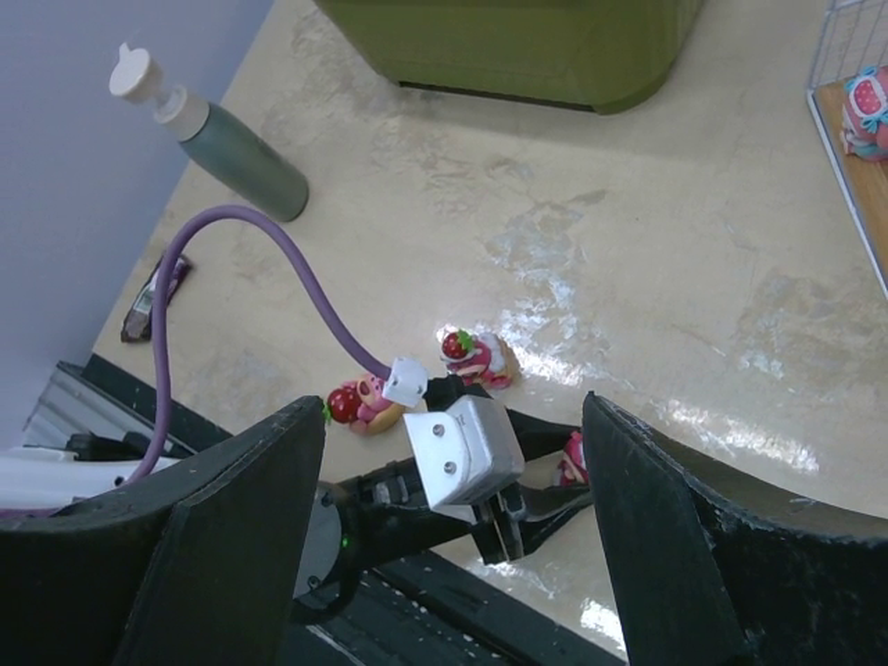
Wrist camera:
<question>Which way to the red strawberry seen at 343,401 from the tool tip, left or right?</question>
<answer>Left</answer>
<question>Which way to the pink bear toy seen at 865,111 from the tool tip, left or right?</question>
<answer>Right</answer>
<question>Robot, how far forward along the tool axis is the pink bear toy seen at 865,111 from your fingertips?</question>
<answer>25.5 cm</answer>
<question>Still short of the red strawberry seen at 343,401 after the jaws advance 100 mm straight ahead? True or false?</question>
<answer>True</answer>
